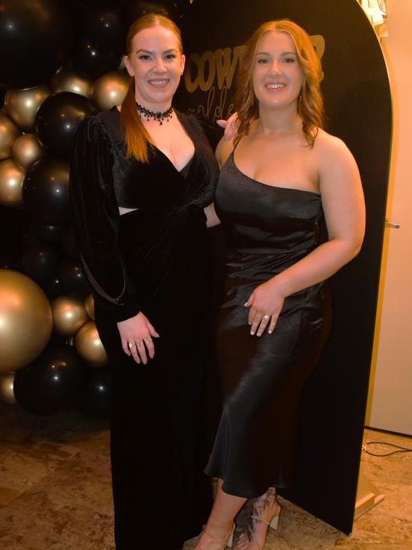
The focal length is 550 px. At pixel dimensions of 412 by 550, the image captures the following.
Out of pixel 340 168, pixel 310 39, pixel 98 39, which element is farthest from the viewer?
pixel 98 39

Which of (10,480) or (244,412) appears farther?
(10,480)

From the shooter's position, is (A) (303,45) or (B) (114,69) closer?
(A) (303,45)

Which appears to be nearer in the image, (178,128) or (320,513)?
(178,128)

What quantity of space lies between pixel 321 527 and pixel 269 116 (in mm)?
1514

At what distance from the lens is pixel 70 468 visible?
2.41 metres

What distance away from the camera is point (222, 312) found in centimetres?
173

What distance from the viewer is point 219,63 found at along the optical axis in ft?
7.37

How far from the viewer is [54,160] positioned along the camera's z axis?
2.34m

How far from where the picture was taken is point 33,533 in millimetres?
2003

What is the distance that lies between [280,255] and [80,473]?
140 cm

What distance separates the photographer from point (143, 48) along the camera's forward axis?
1555 mm

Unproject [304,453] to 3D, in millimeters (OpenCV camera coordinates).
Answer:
(382, 693, 2125)

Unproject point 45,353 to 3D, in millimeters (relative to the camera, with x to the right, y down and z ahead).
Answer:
(-763, 370, 2597)

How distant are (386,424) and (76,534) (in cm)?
163

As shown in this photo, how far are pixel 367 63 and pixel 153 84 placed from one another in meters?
0.69

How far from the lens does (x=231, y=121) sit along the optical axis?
1821 mm

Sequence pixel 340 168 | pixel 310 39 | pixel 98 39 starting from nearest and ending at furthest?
pixel 340 168, pixel 310 39, pixel 98 39

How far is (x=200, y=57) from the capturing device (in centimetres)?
234

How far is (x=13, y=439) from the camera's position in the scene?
8.72 ft

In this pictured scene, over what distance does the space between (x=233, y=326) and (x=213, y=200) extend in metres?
0.40

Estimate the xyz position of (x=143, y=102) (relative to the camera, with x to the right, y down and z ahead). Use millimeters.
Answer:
(-184, -511, 1623)

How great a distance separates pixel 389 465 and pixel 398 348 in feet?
1.83
